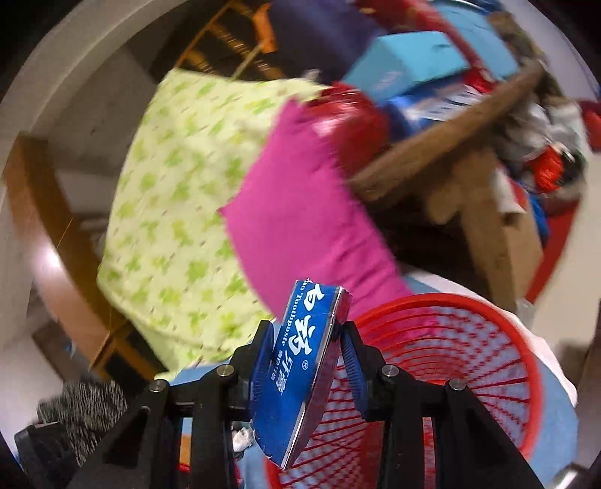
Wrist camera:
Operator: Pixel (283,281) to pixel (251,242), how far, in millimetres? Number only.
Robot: 92
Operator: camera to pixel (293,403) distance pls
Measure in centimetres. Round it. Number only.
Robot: 8
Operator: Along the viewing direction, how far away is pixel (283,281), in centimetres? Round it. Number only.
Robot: 36
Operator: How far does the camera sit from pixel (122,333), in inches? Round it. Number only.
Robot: 38
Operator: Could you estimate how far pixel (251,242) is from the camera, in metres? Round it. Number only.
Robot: 0.39
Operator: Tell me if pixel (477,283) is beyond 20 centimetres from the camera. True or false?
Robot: true
